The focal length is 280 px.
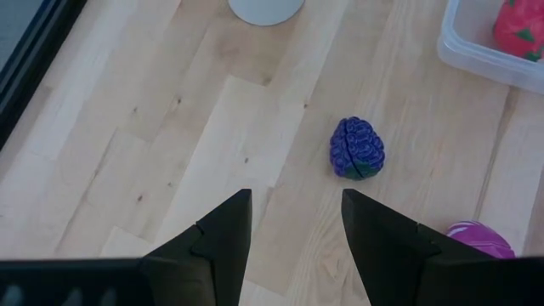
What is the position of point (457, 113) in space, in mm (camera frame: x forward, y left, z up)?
(280, -188, 44)

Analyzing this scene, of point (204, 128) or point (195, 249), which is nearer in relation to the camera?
point (195, 249)

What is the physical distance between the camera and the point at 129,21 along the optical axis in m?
0.326

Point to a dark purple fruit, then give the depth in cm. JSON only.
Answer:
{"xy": [357, 149], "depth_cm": 23.5}

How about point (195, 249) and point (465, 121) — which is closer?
point (195, 249)

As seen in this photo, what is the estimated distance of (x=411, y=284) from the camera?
0.206ft

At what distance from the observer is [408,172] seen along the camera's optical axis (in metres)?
0.272

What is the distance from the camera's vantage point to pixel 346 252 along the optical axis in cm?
26.2

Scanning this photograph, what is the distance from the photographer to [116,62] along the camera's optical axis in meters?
0.318

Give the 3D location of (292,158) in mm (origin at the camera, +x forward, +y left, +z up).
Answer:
(283, -19, -3)

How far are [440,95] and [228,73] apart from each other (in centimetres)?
22.8

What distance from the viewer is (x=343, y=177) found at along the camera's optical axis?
25.2 cm

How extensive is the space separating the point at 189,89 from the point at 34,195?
0.203 meters

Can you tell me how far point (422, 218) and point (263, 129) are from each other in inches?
7.04

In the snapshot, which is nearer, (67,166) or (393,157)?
(393,157)

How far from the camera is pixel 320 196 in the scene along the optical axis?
0.274 meters

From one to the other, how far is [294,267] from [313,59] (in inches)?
8.59

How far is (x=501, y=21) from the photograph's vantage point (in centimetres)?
26.7
